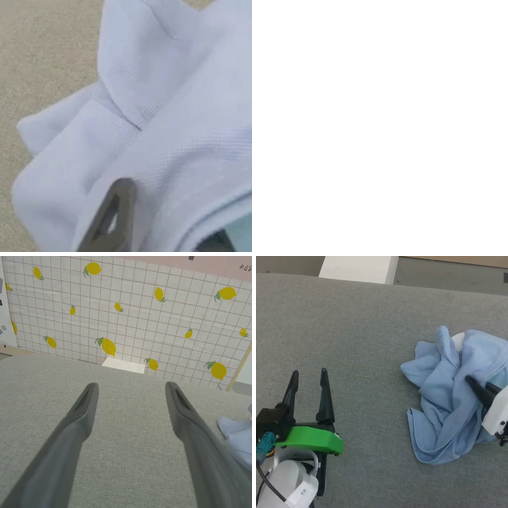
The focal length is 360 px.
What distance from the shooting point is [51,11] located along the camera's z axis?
0.347 m

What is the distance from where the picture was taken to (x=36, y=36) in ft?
1.101

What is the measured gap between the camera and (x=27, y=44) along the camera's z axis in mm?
336

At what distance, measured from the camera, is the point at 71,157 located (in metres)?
0.147

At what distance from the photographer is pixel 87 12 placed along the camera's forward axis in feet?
1.039

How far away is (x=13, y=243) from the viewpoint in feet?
0.748

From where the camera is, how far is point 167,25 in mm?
160

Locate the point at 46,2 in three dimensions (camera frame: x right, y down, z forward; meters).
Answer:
(-0.076, -0.119, 0.363)

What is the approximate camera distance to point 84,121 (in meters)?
0.153

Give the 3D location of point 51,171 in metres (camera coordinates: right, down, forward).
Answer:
(-0.030, 0.019, 0.147)

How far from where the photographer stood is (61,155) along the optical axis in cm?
14.9
